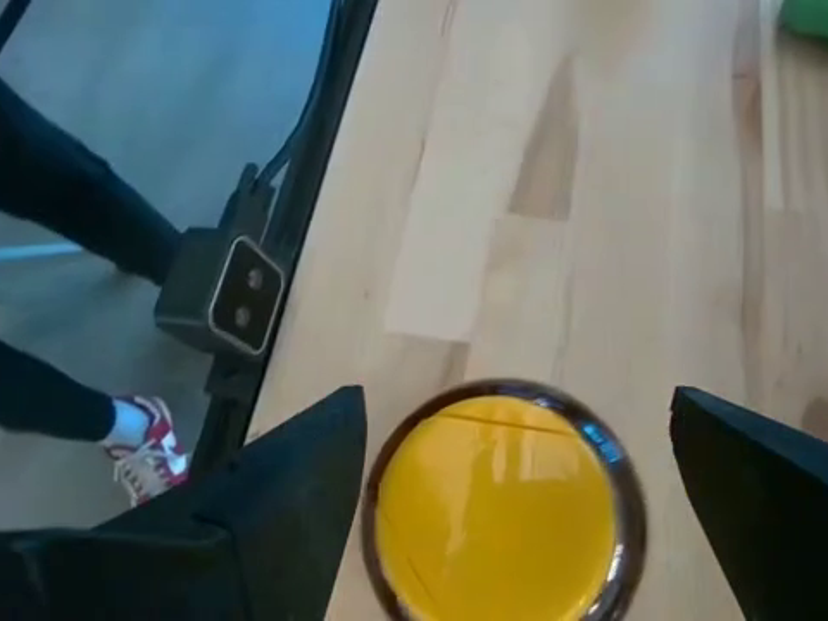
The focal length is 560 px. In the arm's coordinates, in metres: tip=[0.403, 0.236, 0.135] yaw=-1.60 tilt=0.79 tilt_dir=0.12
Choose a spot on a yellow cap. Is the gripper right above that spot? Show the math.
Yellow cap: pixel (495, 492)
Spot straight below the gripper: (532, 418)
Error right in the image ≈ -0.008 m
Error up in the image ≈ -0.015 m
Image right, in the arm's axes = (cos(yaw), sin(yaw)) = (cos(-1.60), sin(-1.60)) = (-0.029, -1.000)
Image up, in the arm's axes = (-sin(yaw), cos(yaw)) = (1.000, -0.029)
Move = error right · image right + error up · image up = -0.008 · (-0.029, -1.000) + (-0.015) · (1.000, -0.029) = (-0.015, 0.008) m
Goal = tip + move = (0.403, 0.236) + (-0.015, 0.008) = (0.388, 0.244) m
Distance to move = √((-0.015)² + 0.008²) = 0.017 m
Lined up (within 0.02 m)? 0.017 < 0.02, so yes
